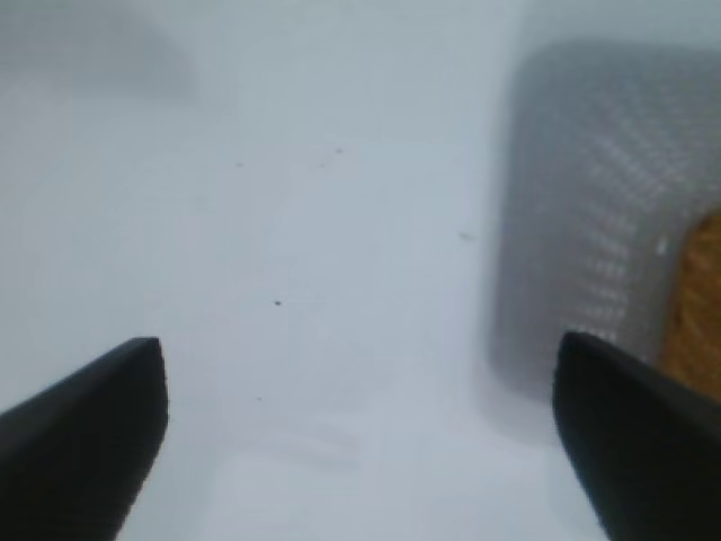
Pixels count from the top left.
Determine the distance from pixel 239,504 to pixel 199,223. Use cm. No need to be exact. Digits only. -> 15
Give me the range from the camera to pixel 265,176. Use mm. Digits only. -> 268
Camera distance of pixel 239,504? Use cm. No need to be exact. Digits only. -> 30
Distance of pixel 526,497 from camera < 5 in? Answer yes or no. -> No.
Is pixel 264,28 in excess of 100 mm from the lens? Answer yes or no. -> Yes.
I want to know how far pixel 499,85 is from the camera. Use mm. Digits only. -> 263
